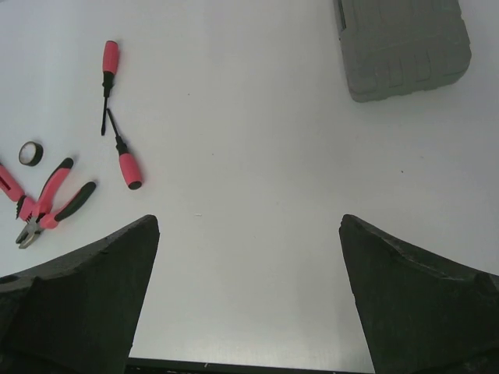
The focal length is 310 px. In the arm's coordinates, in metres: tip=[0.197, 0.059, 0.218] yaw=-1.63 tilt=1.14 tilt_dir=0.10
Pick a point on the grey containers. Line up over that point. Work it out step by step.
Grey containers: pixel (405, 47)
Going straight down, the gripper lands at: (307, 239)
Gap right in the picture ~ 0.116 m
Gap up in the picture ~ 0.195 m
Picture right, in the arm's axes = (cos(yaw), sin(yaw)) = (cos(-1.63), sin(-1.63)) = (-0.059, -0.998)
Picture up, in the arm's axes = (-sin(yaw), cos(yaw)) = (0.998, -0.059)
Move = gap right * picture right + gap up * picture up = 0.116 * (-0.059, -0.998) + 0.195 * (0.998, -0.059) = (0.188, -0.127) m
Goal = tip + move = (0.197, 0.059) + (0.188, -0.127) = (0.385, -0.068) m
Distance to move = sqrt(0.188**2 + (-0.127)**2) = 0.227 m
Lined up already (within 0.02 m)? 0.227 >= 0.02, so no
